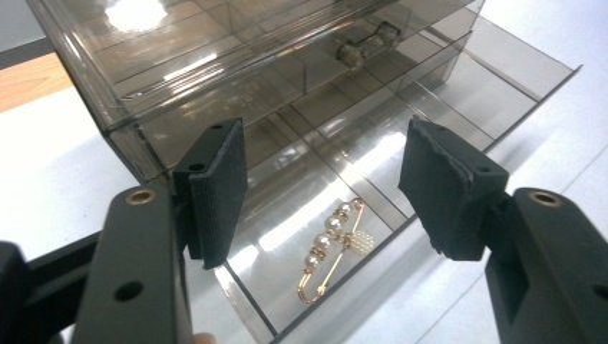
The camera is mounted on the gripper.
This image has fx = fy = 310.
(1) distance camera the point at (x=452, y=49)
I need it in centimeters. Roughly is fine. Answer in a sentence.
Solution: The z-distance from the camera to the point at (x=452, y=49) is 22 cm.
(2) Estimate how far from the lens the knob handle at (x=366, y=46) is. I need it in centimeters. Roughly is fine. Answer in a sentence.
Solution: From the lens, the knob handle at (x=366, y=46) is about 15 cm away.
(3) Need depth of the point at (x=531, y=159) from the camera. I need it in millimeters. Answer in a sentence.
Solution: In camera coordinates, the point at (x=531, y=159) has a depth of 217 mm.
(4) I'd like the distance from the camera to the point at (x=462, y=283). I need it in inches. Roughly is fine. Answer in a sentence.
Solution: The camera is separated from the point at (x=462, y=283) by 7 in.
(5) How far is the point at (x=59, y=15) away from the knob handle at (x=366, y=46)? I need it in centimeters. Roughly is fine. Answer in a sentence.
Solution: The real-world distance between the point at (x=59, y=15) and the knob handle at (x=366, y=46) is approximately 13 cm.
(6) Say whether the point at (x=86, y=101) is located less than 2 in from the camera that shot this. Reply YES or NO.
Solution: NO.
